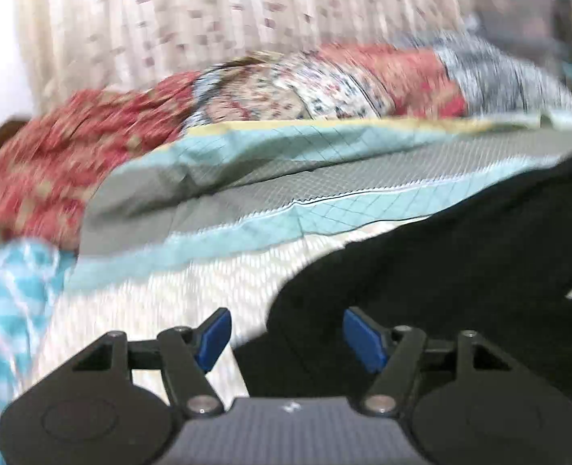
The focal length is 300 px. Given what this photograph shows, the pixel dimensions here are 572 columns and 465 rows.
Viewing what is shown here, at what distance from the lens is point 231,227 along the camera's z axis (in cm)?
47.8

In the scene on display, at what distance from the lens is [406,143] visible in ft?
1.724

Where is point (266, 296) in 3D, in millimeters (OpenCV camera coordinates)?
(-23, 72, 336)

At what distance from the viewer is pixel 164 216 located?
1.849 feet

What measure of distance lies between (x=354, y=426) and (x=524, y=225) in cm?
39.2

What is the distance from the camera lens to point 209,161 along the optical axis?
22.40 inches

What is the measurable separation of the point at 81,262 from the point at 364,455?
2.017 ft

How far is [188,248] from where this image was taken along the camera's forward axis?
45.7 centimetres

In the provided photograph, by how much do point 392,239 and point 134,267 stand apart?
0.391 meters

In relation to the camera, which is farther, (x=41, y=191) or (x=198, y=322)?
(x=41, y=191)

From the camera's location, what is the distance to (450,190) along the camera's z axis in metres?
0.422

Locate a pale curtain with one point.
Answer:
[203,27]

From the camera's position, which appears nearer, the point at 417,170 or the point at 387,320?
the point at 387,320

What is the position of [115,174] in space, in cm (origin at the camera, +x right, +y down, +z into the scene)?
(-38.2, -13.3, 59.5)

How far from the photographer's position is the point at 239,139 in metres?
0.557

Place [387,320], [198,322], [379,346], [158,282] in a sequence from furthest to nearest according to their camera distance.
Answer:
[158,282] → [198,322] → [387,320] → [379,346]

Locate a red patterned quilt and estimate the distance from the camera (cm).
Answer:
(62,160), 60.3 cm

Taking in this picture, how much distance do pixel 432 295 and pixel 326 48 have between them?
0.825m

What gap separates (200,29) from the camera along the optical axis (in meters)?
0.938
